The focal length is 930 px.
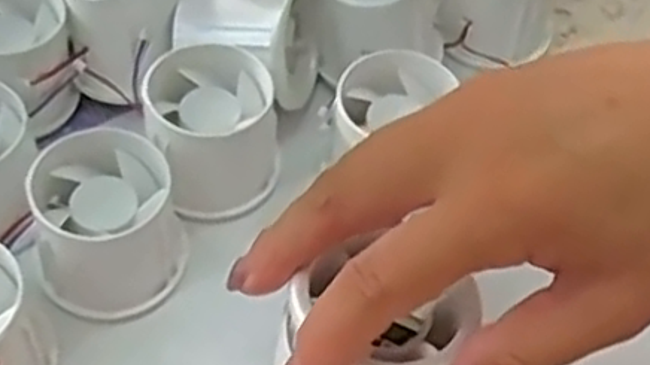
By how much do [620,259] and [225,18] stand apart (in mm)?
207

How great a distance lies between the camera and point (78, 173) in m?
0.348

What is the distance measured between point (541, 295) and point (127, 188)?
16.1 cm

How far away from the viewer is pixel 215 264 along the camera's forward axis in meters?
0.376

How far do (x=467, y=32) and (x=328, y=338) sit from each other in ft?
0.750

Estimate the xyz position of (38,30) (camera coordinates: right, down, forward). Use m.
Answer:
(-0.122, -0.065, 0.395)

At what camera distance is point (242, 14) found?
15.21 inches

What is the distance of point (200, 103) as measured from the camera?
378 millimetres

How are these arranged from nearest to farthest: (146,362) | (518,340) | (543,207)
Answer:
(543,207)
(518,340)
(146,362)

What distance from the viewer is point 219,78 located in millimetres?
386

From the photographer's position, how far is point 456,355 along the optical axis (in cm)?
27.1

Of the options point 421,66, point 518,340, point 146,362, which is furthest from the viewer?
point 421,66

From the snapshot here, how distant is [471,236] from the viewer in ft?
0.768

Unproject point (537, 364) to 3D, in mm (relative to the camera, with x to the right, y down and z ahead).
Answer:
(58, 50, 257)

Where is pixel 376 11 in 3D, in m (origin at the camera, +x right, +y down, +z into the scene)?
(0.022, -0.073, 0.395)

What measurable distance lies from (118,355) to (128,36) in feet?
0.433

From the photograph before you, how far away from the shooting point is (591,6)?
484 mm

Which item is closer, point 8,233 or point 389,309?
point 389,309

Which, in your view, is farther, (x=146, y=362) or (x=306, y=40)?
(x=306, y=40)

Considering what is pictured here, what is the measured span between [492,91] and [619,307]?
67mm

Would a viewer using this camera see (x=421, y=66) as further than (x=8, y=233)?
Yes

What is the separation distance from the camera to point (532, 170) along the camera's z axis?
233 millimetres

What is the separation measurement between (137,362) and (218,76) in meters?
0.120
